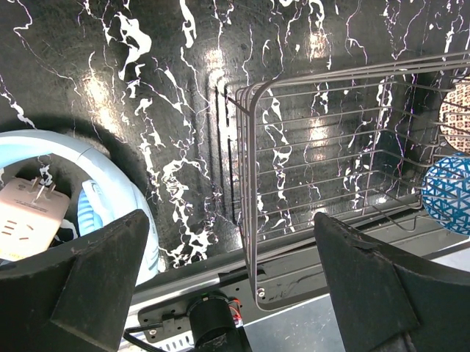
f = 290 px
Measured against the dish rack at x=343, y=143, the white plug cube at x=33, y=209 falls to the left in the image.
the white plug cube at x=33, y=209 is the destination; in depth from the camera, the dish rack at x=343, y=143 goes closer
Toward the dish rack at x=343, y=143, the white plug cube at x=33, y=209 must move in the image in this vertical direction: up.
